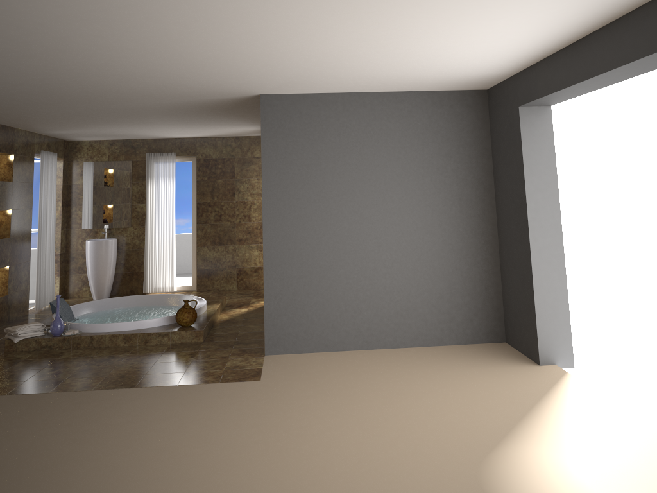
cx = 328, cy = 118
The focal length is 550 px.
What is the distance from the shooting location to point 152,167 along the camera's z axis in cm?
910

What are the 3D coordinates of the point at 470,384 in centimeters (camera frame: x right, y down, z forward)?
(109, 204, 427)

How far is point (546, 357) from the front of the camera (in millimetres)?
4662

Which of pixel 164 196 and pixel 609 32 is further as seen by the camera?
pixel 164 196

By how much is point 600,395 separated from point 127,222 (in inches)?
285

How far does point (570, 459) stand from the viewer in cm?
303

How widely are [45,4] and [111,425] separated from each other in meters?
2.78

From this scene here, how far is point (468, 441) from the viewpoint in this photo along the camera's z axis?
10.8ft

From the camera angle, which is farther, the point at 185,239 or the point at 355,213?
the point at 185,239

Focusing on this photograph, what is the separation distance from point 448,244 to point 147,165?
5535 mm

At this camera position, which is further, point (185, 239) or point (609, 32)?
point (185, 239)

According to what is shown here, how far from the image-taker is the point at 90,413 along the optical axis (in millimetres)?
3936

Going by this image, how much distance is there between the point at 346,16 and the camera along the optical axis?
3.21 m

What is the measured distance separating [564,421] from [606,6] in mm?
2598

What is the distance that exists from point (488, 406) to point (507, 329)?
5.34 ft

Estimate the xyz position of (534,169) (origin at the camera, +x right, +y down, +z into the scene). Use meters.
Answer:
(1.81, 0.44, 4.88)

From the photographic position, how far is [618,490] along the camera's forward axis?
271 cm

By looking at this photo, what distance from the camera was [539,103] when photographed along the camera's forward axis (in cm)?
478

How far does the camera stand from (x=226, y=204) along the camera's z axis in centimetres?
914

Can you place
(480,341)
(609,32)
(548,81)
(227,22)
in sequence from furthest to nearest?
(480,341), (548,81), (609,32), (227,22)

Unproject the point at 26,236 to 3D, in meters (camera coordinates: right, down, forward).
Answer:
(-4.13, 1.61, 7.58)

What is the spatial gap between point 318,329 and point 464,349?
4.54 feet

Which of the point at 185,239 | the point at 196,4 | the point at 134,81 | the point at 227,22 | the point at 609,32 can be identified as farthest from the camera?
the point at 185,239
